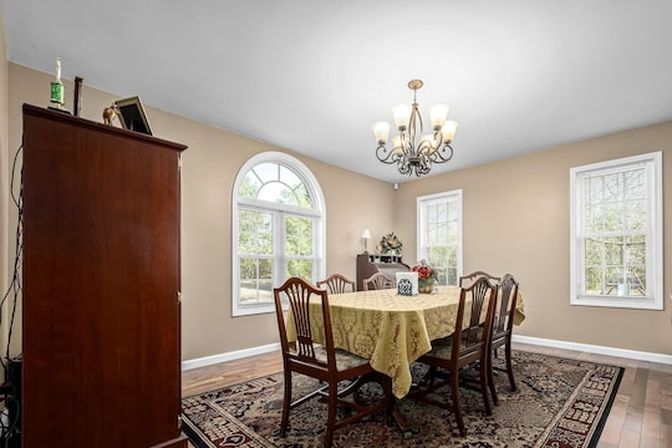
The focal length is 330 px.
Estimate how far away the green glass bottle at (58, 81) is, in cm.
154.9
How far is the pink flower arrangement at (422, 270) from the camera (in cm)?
288.9
